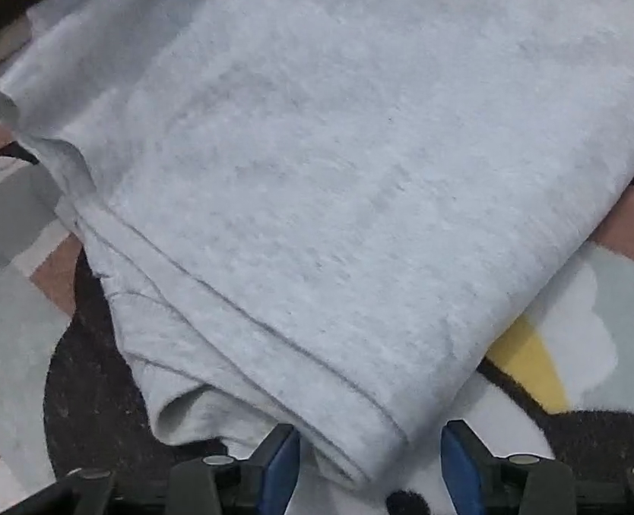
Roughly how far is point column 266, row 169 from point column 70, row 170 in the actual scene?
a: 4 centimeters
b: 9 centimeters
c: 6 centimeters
b: 9 centimeters
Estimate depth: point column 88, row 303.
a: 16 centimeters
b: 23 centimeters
b: 23 centimeters
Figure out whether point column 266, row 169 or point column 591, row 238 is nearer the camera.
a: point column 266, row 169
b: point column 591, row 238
b: point column 591, row 238
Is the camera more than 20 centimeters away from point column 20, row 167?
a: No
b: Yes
b: Yes
